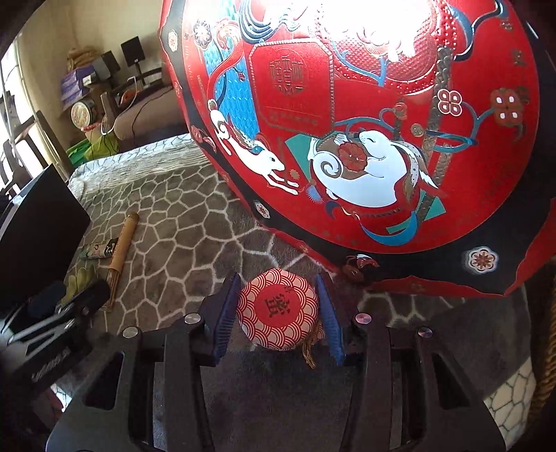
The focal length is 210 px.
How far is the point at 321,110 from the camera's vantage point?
0.070 meters

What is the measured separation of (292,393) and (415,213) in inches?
4.67

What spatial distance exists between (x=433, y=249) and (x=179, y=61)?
175 millimetres

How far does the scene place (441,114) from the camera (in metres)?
0.041

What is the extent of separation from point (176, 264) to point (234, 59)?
0.163m

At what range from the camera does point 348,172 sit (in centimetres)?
8.3

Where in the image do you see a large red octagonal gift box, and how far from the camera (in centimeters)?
(365, 121), 6.2 centimeters

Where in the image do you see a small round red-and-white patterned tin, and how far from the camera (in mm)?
(278, 316), 94 mm

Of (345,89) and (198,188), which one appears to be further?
(198,188)

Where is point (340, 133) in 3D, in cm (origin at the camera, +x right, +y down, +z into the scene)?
(2.4, -3.4, 7.2)

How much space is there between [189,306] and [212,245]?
5.7 centimetres

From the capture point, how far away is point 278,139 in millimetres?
97

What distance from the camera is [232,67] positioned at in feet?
0.261

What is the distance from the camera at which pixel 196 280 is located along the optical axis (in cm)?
16.1

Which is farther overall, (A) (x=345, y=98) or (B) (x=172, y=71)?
(B) (x=172, y=71)

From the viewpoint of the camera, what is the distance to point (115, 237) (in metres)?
0.207

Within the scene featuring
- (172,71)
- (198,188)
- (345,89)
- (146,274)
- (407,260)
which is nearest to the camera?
(345,89)

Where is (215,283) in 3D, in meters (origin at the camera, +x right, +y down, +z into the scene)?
(-0.047, 0.046, 0.157)

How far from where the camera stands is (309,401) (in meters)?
0.095
